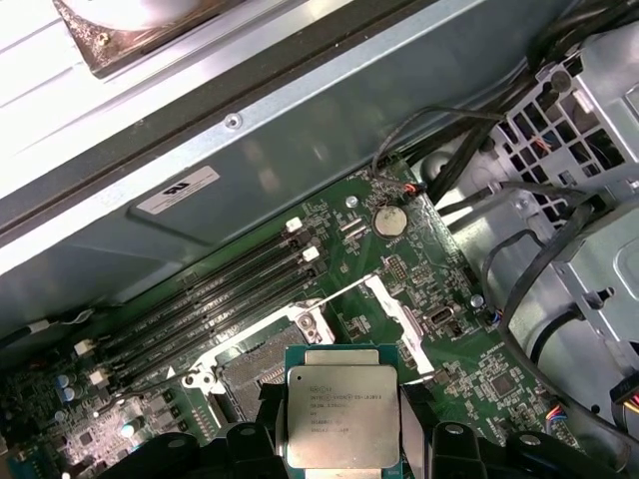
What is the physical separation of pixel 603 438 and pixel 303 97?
284 millimetres

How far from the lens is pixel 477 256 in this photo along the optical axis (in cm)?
26.3

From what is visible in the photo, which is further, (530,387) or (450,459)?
(530,387)

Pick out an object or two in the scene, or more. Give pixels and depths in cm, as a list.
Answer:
- cpu cover (382,296): 24.8 cm

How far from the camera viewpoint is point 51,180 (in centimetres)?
10.8

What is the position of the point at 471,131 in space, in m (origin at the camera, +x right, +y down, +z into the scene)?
(0.103, -0.077, 0.266)

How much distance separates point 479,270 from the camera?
0.855ft

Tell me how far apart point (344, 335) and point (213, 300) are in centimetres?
8.6

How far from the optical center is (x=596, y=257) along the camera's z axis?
0.168m

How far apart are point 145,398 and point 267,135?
0.643 feet

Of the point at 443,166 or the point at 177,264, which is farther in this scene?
the point at 443,166

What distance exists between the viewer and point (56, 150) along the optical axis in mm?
282

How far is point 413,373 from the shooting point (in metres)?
0.244

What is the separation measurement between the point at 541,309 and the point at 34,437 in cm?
33.3

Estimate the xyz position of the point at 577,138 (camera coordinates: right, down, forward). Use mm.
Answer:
(132, -54, 199)

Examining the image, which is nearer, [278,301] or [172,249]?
[172,249]

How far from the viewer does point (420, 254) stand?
252 mm

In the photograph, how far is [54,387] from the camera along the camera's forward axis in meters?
0.249
